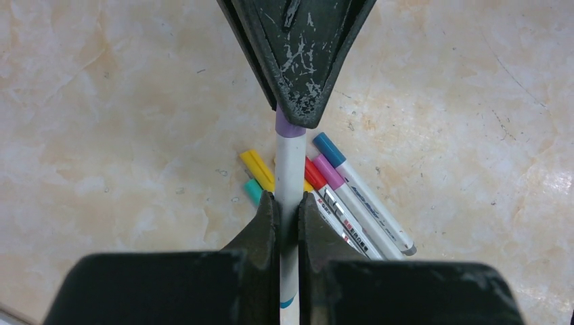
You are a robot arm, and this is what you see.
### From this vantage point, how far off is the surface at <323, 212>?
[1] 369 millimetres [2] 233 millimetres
2

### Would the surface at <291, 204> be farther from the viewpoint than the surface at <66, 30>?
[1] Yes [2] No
2

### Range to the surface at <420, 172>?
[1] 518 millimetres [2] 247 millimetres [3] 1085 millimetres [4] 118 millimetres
2

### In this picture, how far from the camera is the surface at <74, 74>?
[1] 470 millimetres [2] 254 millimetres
2

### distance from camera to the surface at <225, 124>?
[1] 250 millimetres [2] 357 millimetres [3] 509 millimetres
1

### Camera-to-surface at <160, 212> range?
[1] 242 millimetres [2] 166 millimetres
1

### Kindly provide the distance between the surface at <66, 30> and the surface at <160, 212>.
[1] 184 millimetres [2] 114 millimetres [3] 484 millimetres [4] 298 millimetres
1

